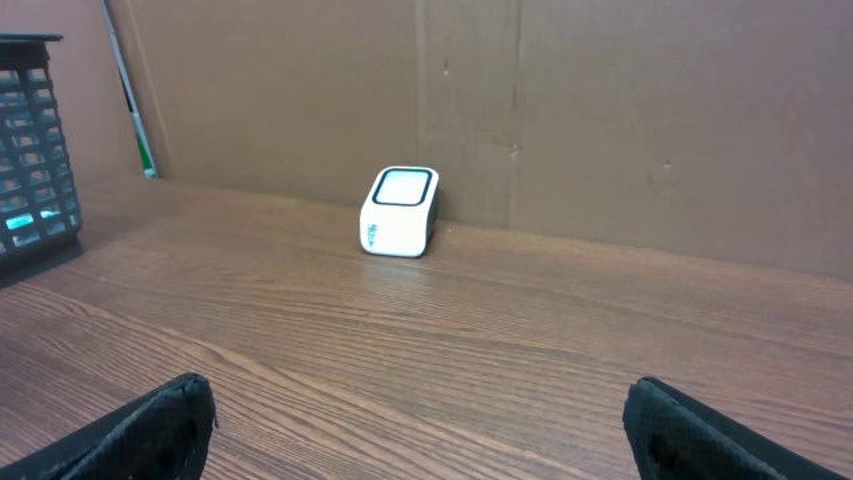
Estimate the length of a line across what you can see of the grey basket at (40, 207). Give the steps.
Real size ≈ 26.9 cm
Opposite edges: (40, 35), (40, 255)
Apparent size = 255 - 35 = 220 px
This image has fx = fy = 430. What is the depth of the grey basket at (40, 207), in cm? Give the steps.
Distance from the camera = focal length · real size / apparent size = 430 · 26.9 / 220 = 52.6 cm
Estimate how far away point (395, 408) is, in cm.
33.9
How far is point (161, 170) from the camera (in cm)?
95.7
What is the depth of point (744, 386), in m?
0.352
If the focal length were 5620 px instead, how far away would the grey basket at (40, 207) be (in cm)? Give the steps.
Distance from the camera = focal length · real size / apparent size = 5620 · 26.9 / 220 = 687.2 cm
